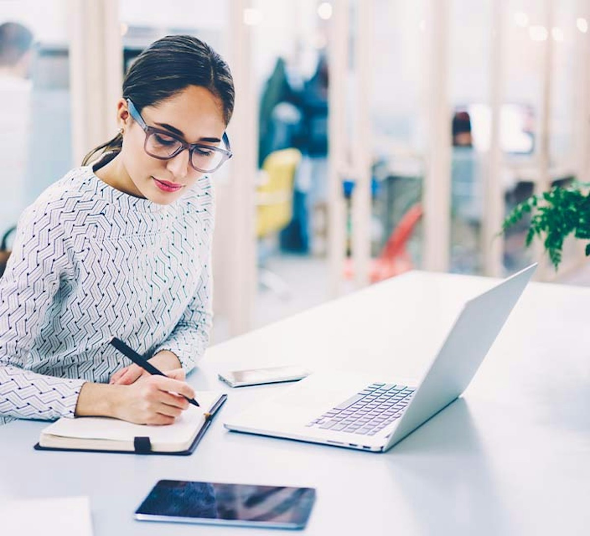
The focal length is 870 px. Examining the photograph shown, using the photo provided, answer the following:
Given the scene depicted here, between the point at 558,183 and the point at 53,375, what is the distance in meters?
5.44

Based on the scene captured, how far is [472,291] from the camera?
2.27 m

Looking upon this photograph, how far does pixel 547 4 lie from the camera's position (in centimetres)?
585

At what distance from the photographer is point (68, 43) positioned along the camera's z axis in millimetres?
2998

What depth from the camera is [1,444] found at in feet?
4.05

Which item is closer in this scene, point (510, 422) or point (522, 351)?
point (510, 422)

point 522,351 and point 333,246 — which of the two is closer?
point 522,351

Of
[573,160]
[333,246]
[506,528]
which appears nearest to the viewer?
[506,528]

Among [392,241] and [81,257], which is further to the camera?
[392,241]

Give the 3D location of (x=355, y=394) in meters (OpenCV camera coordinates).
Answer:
(0.10, 0.21, 1.42)

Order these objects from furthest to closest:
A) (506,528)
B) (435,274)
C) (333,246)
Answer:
(333,246), (435,274), (506,528)

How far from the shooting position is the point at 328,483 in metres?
1.10

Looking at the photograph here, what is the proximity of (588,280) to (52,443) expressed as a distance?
18.7 feet

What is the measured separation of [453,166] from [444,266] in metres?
0.61

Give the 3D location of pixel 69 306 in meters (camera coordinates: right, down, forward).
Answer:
(-0.38, 0.06, 1.47)

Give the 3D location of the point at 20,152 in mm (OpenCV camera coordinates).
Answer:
(-890, -374, 2824)

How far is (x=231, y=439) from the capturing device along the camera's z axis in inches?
49.3

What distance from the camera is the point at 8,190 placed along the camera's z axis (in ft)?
9.18

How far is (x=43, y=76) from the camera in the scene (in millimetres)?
2908

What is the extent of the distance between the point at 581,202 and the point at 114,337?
993 mm

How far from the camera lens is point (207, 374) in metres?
1.59

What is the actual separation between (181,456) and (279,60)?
554 cm

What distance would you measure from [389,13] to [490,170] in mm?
1240
